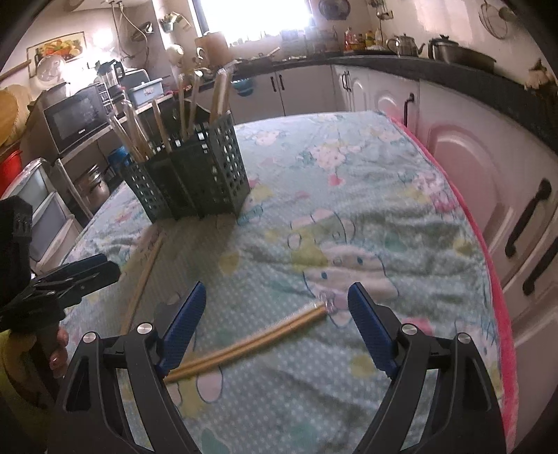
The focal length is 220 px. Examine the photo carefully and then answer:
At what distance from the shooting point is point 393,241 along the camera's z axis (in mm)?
194

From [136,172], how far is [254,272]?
0.227 metres

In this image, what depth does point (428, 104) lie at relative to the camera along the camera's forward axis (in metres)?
0.314

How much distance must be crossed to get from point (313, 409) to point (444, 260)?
0.583 ft

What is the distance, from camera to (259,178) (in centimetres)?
33.8

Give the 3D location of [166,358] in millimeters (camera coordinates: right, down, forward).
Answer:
(-41, 47, 60)

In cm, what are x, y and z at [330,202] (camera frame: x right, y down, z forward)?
(6.6, -3.4, 26.0)

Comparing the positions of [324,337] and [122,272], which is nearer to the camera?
[324,337]

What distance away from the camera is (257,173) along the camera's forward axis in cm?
35.4

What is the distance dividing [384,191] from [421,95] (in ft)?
1.054

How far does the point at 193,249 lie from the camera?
251 mm

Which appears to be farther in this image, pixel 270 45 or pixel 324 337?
pixel 270 45

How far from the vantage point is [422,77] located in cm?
27.9

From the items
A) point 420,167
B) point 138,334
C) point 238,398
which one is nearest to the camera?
point 138,334

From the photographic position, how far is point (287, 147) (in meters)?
0.408

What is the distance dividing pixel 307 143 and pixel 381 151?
149mm

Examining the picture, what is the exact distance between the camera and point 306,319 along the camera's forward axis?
15.9 cm
